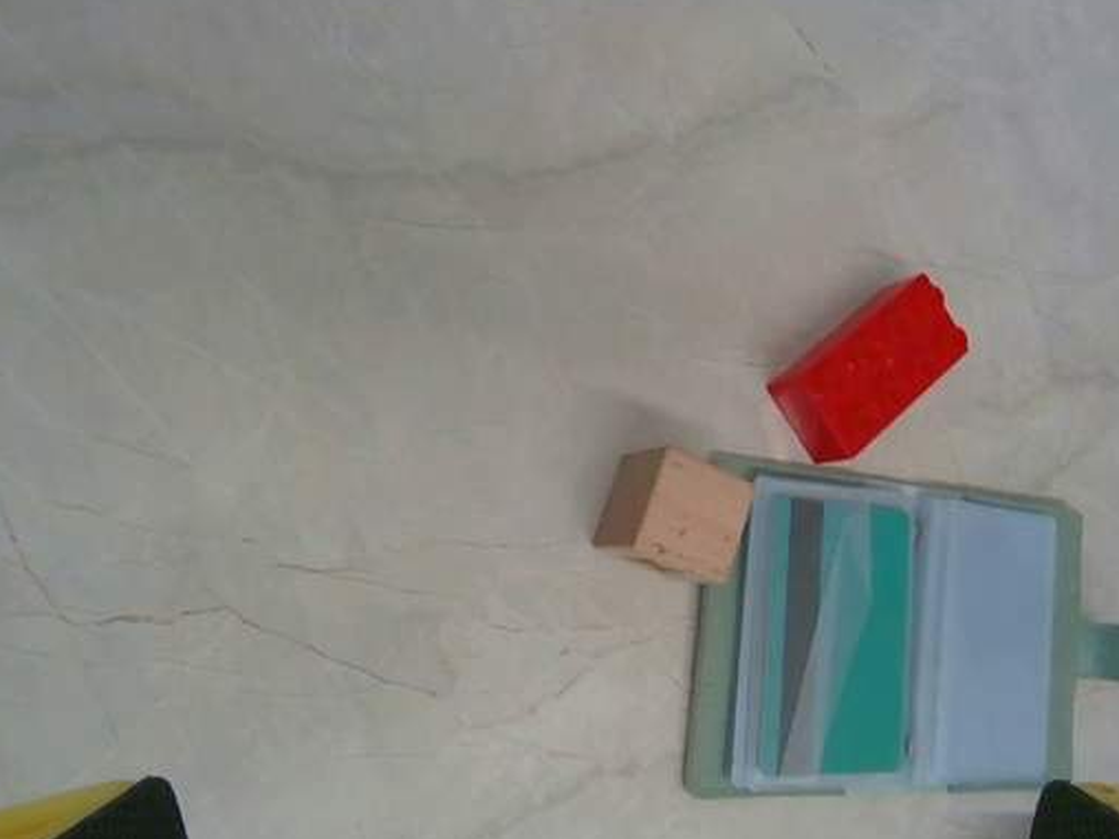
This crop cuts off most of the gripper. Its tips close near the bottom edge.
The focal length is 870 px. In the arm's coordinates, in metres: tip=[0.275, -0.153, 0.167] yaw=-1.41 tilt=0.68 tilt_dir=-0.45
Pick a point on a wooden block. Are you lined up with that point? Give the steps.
Wooden block: pixel (672, 511)
Where the gripper would land if it went straight down: (367, 681)
Error right in the picture ≈ 0.074 m
Error up in the picture ≈ 0.045 m
Picture right, in the arm's axes = (cos(yaw), sin(yaw)) = (cos(-1.41), sin(-1.41)) = (0.160, -0.987)
Picture up, in the arm's axes = (-sin(yaw), cos(yaw)) = (0.987, 0.160)
Move = error right × picture right + error up × picture up = 0.074 × (0.160, -0.987) + 0.045 × (0.987, 0.160) = (0.056, -0.066) m
Goal = tip + move = (0.275, -0.153) + (0.056, -0.066) = (0.331, -0.219) m
Length of the move = √(0.056² + (-0.066)²) = 0.087 m
Lined up (within 0.02 m)? 0.087 ≥ 0.02, so no
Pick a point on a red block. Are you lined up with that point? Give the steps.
Red block: pixel (849, 388)
Where the gripper would land if it went straight down: (367, 681)
Error right in the picture ≈ 0.140 m
Error up in the picture ≈ 0.085 m
Picture right, in the arm's axes = (cos(yaw), sin(yaw)) = (cos(-1.41), sin(-1.41)) = (0.160, -0.987)
Picture up, in the arm's axes = (-sin(yaw), cos(yaw)) = (0.987, 0.160)
Move = error right × picture right + error up × picture up = 0.140 × (0.160, -0.987) + 0.085 × (0.987, 0.160) = (0.106, -0.125) m
Goal = tip + move = (0.275, -0.153) + (0.106, -0.125) = (0.381, -0.278) m
Length of the move = √(0.106² + (-0.125)²) = 0.164 m
Lined up (within 0.02 m)? 0.164 ≥ 0.02, so no
